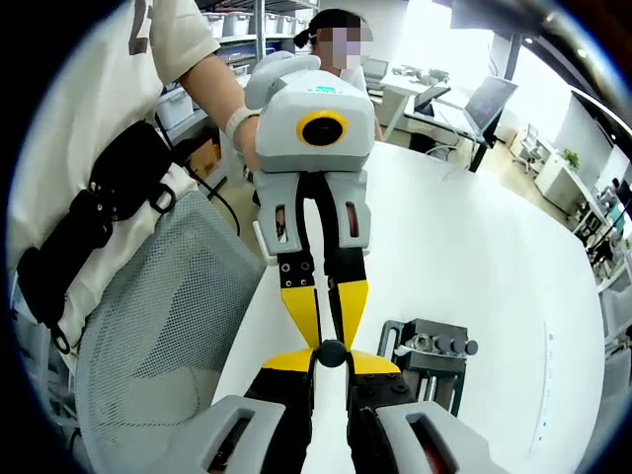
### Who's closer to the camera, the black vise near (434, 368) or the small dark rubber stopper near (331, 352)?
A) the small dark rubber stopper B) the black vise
A) the small dark rubber stopper

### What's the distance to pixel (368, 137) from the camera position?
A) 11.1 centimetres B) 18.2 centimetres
A) 11.1 centimetres

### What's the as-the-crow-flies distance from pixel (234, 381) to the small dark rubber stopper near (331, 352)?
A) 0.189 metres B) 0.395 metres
A) 0.189 metres

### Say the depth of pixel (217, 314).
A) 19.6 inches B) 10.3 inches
B) 10.3 inches

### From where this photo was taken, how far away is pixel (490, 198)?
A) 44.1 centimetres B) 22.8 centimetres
A) 44.1 centimetres

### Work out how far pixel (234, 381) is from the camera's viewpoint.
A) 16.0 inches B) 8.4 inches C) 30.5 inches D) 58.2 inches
B) 8.4 inches

